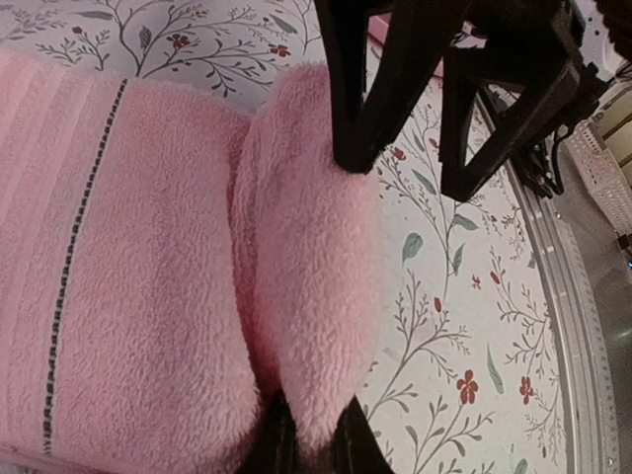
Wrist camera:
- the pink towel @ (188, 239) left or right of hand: Left
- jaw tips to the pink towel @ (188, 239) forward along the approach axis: 2.7 cm
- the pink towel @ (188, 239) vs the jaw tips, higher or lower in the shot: Higher
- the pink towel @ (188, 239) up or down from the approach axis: Up
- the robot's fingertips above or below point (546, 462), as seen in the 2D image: Above
